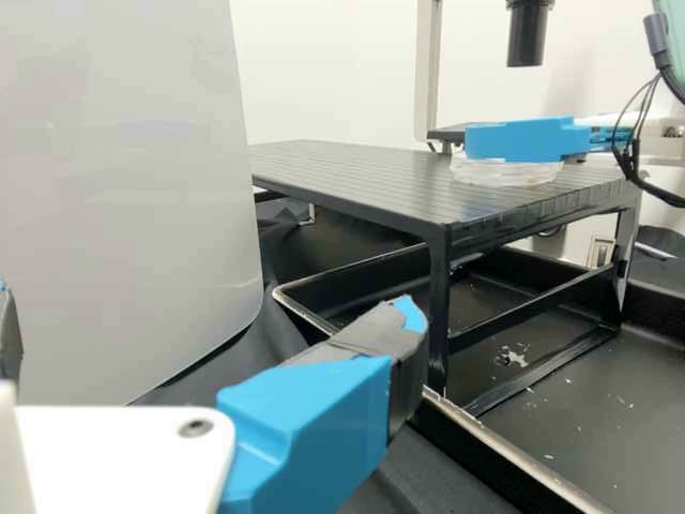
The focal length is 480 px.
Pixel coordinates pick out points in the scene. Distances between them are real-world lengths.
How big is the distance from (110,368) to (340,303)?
0.235m

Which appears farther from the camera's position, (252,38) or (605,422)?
(252,38)

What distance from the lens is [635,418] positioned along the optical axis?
343 millimetres

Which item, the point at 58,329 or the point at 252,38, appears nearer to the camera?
the point at 58,329

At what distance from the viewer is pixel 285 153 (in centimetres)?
64.0

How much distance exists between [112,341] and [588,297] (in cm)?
43.1

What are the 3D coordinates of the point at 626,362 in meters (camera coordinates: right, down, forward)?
(0.240, 0.087, 0.407)

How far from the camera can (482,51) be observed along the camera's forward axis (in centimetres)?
88.7

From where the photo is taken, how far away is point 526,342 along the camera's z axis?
443 millimetres

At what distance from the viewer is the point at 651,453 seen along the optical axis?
12.27 inches

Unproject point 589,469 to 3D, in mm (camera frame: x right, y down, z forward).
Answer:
(155, 131, 302)

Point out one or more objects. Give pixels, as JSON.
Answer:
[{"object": "dish", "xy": [504, 171]}]

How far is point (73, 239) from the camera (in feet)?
1.040

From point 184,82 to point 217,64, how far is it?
0.129ft

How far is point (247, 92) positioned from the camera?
1.010 meters

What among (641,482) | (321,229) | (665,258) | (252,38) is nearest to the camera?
(641,482)

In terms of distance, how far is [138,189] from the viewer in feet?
1.150

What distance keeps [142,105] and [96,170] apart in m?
0.058
